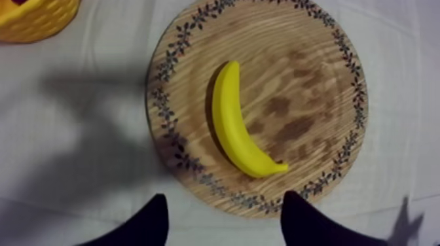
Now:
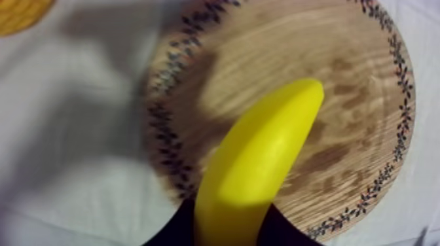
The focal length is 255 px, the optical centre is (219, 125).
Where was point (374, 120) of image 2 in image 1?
[331, 95]
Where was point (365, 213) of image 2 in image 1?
[340, 177]
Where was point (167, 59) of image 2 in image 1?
[166, 56]
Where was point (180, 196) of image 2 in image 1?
[178, 165]
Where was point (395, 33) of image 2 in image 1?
[337, 28]
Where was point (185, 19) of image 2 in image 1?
[179, 28]
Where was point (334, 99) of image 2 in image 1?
[294, 81]
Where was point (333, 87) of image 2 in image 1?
[292, 72]
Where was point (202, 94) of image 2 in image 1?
[193, 81]
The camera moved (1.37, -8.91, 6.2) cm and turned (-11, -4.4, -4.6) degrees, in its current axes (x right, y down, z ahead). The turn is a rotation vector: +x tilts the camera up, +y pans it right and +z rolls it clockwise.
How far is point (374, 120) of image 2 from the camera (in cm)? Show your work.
Same point in image 1: (331, 95)
Lens distortion: too large to triangulate
Depth by eye ≈ 26.5 cm
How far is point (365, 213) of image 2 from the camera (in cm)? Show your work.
Same point in image 1: (340, 177)
Lens distortion: too large to triangulate
Depth by eye ≈ 28.4 cm
